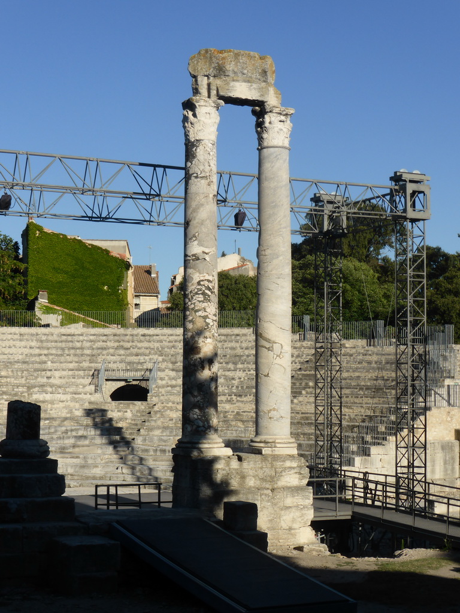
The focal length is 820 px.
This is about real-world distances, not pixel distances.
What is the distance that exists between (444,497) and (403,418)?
10.5m

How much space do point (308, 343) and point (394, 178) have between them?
12.5 metres

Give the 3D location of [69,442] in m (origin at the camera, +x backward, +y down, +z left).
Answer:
(-24.17, 4.02, 4.74)

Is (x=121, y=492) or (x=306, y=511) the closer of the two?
(x=306, y=511)

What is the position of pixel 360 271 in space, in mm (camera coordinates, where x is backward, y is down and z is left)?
(-52938, -2263, -8452)

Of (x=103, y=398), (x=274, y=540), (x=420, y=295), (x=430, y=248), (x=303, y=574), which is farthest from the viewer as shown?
(x=430, y=248)

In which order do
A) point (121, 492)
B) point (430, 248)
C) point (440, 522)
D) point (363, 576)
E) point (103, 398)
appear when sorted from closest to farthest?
point (363, 576)
point (440, 522)
point (121, 492)
point (103, 398)
point (430, 248)

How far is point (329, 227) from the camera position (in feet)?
78.6

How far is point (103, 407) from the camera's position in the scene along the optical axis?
2880cm

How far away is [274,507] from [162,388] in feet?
53.2

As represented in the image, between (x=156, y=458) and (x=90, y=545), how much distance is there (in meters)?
12.7

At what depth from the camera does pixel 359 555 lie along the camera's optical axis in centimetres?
1867

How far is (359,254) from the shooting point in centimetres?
6300

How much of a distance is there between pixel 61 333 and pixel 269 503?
22554 mm

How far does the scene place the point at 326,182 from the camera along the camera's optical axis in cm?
2302

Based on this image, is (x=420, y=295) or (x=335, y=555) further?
(x=420, y=295)

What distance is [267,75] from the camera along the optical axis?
15.8 meters

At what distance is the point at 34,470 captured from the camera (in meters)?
12.0

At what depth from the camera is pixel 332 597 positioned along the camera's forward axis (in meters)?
9.45

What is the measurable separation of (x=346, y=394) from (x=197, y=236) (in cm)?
1581

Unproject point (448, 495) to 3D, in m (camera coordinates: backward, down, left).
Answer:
(-24.62, 5.68, -6.56)

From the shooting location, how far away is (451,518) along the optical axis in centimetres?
1650

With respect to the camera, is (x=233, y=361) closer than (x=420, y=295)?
Yes
